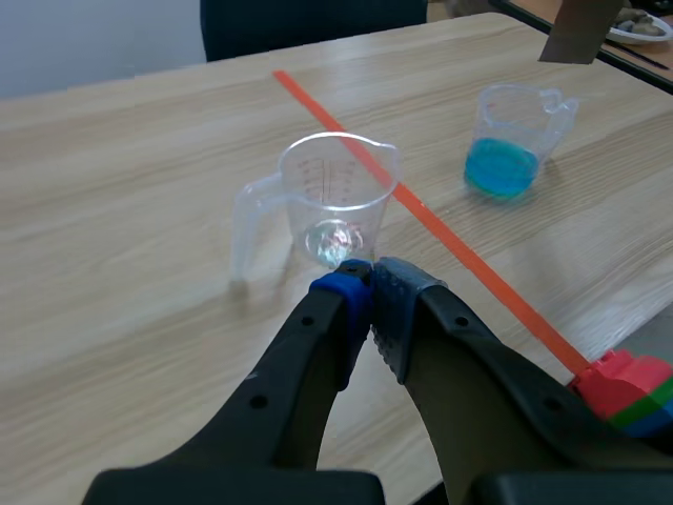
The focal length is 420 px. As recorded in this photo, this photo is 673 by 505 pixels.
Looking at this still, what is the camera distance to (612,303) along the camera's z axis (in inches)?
14.41

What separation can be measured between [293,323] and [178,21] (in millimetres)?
1258

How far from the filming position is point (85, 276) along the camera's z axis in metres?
0.345

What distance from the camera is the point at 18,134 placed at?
17.97 inches

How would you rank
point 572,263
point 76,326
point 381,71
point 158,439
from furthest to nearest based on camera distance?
point 381,71 > point 572,263 > point 76,326 > point 158,439

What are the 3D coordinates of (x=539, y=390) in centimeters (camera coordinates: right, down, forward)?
(2.8, 1.8, 5.8)

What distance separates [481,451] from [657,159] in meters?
0.618

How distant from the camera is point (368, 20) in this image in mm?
737

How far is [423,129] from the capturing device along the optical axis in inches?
20.62

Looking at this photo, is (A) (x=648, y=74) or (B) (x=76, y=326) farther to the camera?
(A) (x=648, y=74)

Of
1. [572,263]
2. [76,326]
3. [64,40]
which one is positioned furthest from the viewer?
[64,40]

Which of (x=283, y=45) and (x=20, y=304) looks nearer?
(x=20, y=304)

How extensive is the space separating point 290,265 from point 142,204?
6.48 inches

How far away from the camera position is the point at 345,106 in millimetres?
545

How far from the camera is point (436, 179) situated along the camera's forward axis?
461 mm

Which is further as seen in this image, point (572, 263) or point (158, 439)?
point (572, 263)

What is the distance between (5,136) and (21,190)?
0.105 m

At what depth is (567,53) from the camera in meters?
0.323

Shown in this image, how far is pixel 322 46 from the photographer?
65.5 cm

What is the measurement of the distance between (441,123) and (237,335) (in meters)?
0.384

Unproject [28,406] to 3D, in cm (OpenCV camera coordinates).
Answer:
(-21.0, 9.8, 27.5)

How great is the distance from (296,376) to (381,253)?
325mm

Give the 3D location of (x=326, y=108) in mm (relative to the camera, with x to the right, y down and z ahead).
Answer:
(-18, -199, 538)
